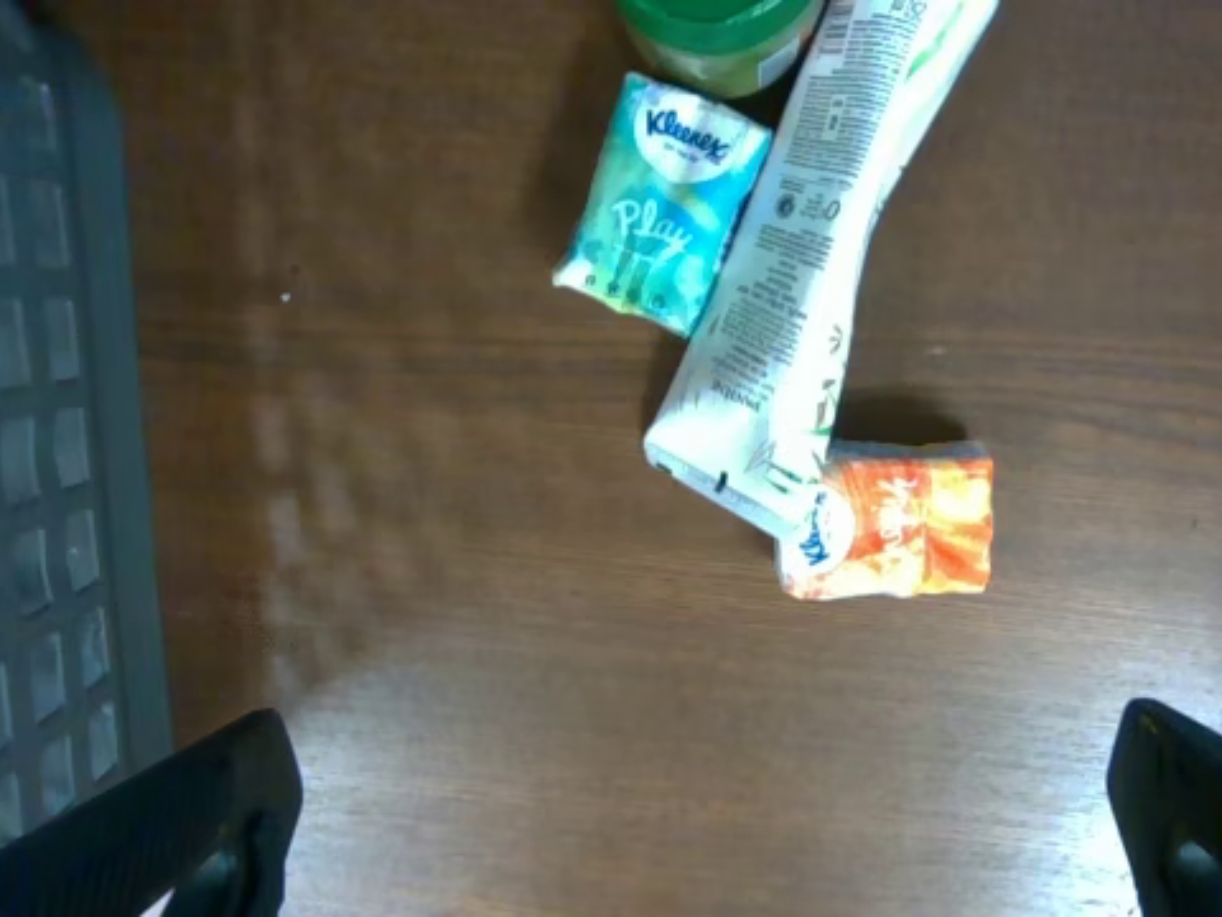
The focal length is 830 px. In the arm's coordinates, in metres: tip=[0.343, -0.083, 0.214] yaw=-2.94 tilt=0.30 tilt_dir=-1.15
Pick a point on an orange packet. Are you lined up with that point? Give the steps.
Orange packet: at (892, 538)
Spot straight below the gripper: (746, 471)
Error right in the image ≈ 0.052 m
Error up in the image ≈ -0.025 m
Image right, in the arm's axes = (cos(yaw), sin(yaw)) = (cos(-2.94), sin(-2.94)) = (-0.980, -0.200)
Image up, in the arm's axes = (-sin(yaw), cos(yaw)) = (0.200, -0.980)
Move = error right × image right + error up × image up = 0.052 × (-0.980, -0.200) + (-0.025) × (0.200, -0.980) = (-0.056, 0.014) m
New position = tip + move = (0.343, -0.083) + (-0.056, 0.014) = (0.287, -0.069) m
Length of the move = √((-0.056)² + 0.014²) = 0.058 m
Lined up (within 0.02 m)? 0.058 ≥ 0.02, so no
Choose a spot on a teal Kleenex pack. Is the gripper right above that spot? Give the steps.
Teal Kleenex pack: at (683, 154)
Spot straight below the gripper: (746, 471)
Error right in the image ≈ -0.023 m
Error up in the image ≈ 0.104 m
Image right, in the arm's axes = (cos(yaw), sin(yaw)) = (cos(-2.94), sin(-2.94)) = (-0.980, -0.200)
Image up, in the arm's axes = (-sin(yaw), cos(yaw)) = (0.200, -0.980)
Move = error right × image right + error up × image up = -0.023 × (-0.980, -0.200) + 0.104 × (0.200, -0.980) = (0.043, -0.097) m
New position = tip + move = (0.343, -0.083) + (0.043, -0.097) = (0.386, -0.180) m
Length of the move = √(0.043² + (-0.097)²) = 0.106 m
Lined up (within 0.02 m)? 0.106 ≥ 0.02, so no
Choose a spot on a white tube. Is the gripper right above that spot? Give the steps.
White tube: at (739, 434)
Spot straight below the gripper: (746, 471)
Error right in the image ≈ -0.002 m
Error up in the image ≈ 0.013 m
Image right, in the arm's axes = (cos(yaw), sin(yaw)) = (cos(-2.94), sin(-2.94)) = (-0.980, -0.200)
Image up, in the arm's axes = (-sin(yaw), cos(yaw)) = (0.200, -0.980)
Move = error right × image right + error up × image up = -0.002 × (-0.980, -0.200) + 0.013 × (0.200, -0.980) = (0.005, -0.012) m
New position = tip + move = (0.343, -0.083) + (0.005, -0.012) = (0.348, -0.095) m
Length of the move = √(0.005² + (-0.012)²) = 0.013 m
Lined up (within 0.02 m)? 0.013 < 0.02, so yes
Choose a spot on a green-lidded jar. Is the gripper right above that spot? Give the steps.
Green-lidded jar: at (721, 42)
Spot straight below the gripper: (746, 471)
Error right in the image ≈ -0.008 m
Error up in the image ≈ 0.125 m
Image right, in the arm's axes = (cos(yaw), sin(yaw)) = (cos(-2.94), sin(-2.94)) = (-0.980, -0.200)
Image up, in the arm's axes = (-sin(yaw), cos(yaw)) = (0.200, -0.980)
Move = error right × image right + error up × image up = -0.008 × (-0.980, -0.200) + 0.125 × (0.200, -0.980) = (0.033, -0.121) m
New position = tip + move = (0.343, -0.083) + (0.033, -0.121) = (0.376, -0.204) m
Length of the move = √(0.033² + (-0.121)²) = 0.125 m
Lined up (within 0.02 m)? 0.125 ≥ 0.02, so no
